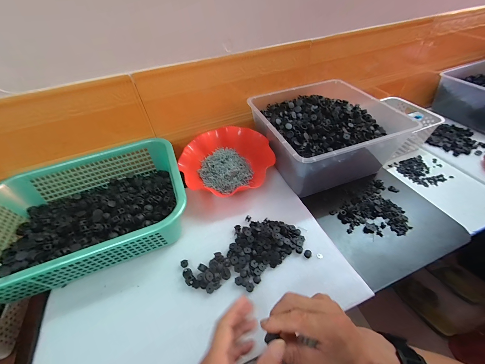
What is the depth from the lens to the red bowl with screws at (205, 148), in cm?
55.6
